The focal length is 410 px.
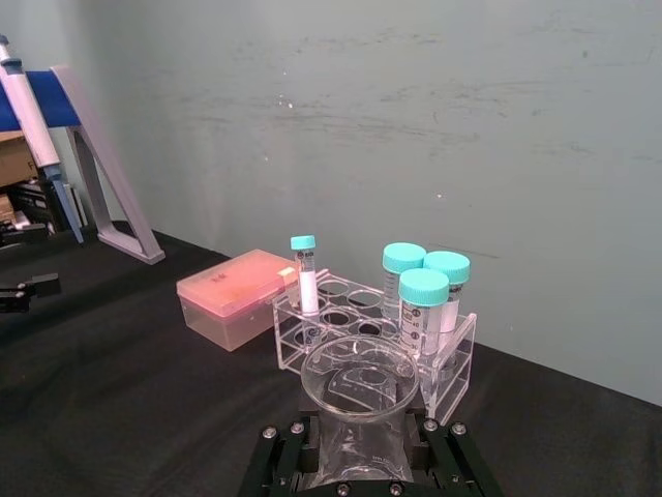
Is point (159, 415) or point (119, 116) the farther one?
point (119, 116)

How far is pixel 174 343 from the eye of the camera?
1.396 ft

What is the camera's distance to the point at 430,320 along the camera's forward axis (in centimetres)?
27.8

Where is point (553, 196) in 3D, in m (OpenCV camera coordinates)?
(0.316, -0.075, 0.573)

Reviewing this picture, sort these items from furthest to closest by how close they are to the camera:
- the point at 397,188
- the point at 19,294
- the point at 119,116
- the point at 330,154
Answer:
1. the point at 119,116
2. the point at 330,154
3. the point at 397,188
4. the point at 19,294

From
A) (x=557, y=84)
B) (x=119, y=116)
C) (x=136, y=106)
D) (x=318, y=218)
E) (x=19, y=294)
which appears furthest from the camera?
(x=119, y=116)

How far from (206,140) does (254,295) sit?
0.71m

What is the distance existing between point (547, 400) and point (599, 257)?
322 millimetres

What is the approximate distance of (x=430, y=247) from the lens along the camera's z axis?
28.46 inches

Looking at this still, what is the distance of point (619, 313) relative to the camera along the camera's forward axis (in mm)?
573

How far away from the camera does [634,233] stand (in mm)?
529

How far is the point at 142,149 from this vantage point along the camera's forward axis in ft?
4.00

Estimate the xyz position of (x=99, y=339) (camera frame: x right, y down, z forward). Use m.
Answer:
(-0.249, 0.097, 0.437)

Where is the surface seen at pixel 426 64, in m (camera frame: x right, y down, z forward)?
(0.147, -0.281, 0.618)

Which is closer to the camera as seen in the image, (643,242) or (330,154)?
(643,242)

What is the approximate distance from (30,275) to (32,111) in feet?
0.80

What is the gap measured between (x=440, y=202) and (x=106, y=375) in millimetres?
534

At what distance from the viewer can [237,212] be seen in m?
1.03

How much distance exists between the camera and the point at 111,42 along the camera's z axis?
112.3 centimetres

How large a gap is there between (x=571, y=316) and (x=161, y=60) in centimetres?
105.3

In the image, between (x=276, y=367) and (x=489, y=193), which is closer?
(x=276, y=367)

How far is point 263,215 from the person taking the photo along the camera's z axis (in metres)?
0.97

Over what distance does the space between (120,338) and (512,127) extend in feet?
1.88
